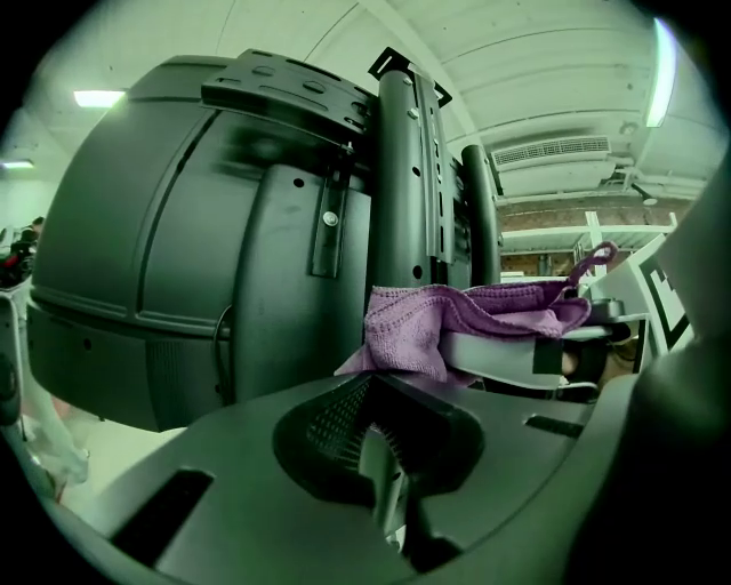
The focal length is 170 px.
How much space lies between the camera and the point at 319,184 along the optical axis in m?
0.192

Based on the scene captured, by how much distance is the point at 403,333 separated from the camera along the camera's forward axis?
0.106 m

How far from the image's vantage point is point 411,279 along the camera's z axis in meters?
0.135

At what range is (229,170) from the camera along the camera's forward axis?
0.153 meters

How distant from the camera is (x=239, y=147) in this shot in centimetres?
15.9

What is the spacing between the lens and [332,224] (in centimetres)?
19.3

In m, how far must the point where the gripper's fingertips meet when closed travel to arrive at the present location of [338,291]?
0.099

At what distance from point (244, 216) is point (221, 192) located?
47mm

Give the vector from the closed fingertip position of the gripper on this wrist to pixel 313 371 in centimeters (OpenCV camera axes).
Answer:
(-6.0, 2.9, 4.8)

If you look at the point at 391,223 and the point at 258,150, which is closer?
the point at 391,223

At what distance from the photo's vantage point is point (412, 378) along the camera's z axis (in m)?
0.094

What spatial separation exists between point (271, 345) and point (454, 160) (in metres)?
0.445

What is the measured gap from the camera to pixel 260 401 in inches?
2.41

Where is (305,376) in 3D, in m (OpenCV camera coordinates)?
(-0.059, 0.086, 0.154)

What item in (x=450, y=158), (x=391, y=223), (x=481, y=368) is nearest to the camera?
(x=481, y=368)

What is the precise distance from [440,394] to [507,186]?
8.037 ft

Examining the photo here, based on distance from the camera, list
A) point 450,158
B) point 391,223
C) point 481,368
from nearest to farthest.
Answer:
1. point 481,368
2. point 391,223
3. point 450,158

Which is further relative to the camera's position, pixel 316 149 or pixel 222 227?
pixel 316 149

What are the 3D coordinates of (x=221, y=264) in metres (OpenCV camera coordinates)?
(-0.147, -0.025, 0.144)

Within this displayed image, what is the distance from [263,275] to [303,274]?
0.040 m

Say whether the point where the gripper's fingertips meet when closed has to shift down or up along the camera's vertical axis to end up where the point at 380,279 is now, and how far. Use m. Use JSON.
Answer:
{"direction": "up", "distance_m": 0.061}

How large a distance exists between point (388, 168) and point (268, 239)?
13.7cm

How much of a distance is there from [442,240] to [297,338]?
20.9 cm

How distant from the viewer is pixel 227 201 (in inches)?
6.00

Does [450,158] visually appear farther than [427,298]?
Yes

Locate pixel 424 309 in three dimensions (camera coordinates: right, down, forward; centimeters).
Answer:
(3.9, 1.3, 11.1)

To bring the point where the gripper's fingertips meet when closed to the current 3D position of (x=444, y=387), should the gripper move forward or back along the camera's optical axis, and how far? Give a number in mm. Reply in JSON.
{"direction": "back", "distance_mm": 32}
